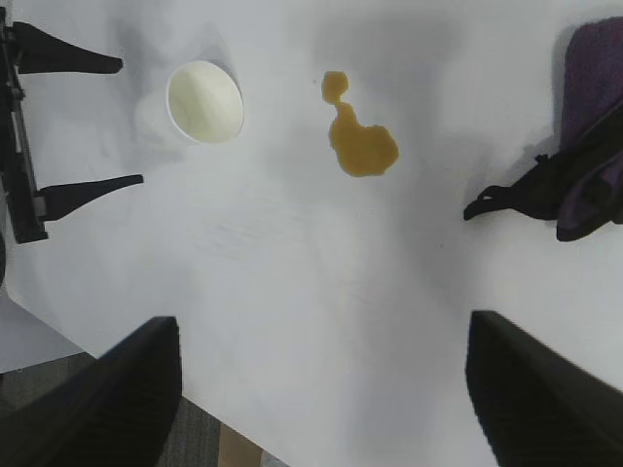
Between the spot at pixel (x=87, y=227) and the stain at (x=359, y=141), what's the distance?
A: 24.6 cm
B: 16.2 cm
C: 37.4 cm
C
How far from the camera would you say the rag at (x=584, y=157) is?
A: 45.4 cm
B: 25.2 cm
B
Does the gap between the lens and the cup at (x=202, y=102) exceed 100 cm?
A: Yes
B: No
B
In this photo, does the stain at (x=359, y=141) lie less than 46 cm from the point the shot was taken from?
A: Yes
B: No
A
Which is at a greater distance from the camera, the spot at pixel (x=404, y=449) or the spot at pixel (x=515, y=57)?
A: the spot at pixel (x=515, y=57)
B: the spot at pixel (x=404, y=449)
B
